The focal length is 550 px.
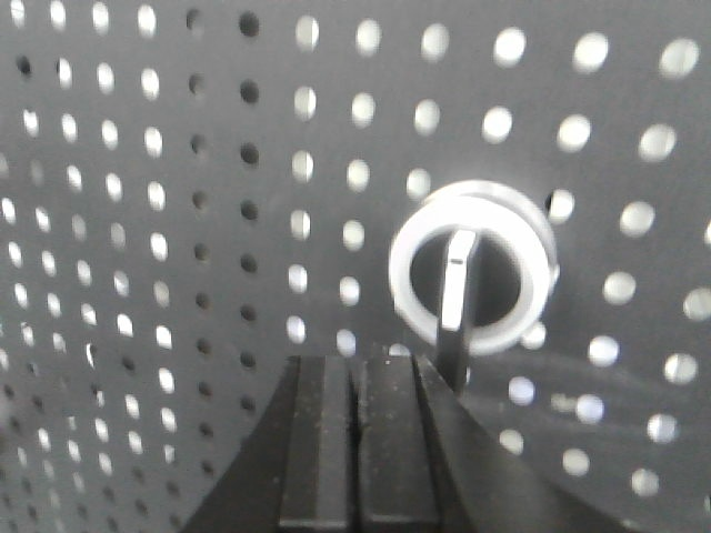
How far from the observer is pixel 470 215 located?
0.133 m

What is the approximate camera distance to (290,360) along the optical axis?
0.357 ft

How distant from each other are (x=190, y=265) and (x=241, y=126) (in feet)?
0.163

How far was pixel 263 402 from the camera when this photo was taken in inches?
7.29

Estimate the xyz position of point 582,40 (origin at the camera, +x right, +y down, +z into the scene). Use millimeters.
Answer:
(51, -47, 124)

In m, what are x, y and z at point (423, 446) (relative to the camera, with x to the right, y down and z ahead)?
(0.010, 0.030, 0.083)

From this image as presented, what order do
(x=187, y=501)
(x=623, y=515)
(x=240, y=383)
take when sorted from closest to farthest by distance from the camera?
(x=623, y=515) → (x=240, y=383) → (x=187, y=501)

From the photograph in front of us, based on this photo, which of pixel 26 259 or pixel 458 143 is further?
pixel 26 259

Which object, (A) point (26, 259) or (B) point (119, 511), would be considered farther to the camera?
(B) point (119, 511)

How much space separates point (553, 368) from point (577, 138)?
6.1cm

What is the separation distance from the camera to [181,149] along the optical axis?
16.6cm

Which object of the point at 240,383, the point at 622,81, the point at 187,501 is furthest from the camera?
the point at 187,501

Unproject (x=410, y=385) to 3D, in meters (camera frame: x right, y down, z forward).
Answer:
(0.010, 0.024, 0.099)

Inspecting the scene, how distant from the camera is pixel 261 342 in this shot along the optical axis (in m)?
0.178

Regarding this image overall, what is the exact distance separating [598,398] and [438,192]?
6.9cm

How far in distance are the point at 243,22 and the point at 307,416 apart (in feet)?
0.361

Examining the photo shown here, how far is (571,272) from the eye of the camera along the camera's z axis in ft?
0.461

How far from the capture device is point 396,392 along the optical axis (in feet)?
0.319

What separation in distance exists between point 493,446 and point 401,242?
7.1 centimetres

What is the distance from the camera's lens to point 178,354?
0.627 feet

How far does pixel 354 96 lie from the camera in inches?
5.73

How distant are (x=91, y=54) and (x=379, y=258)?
0.350ft
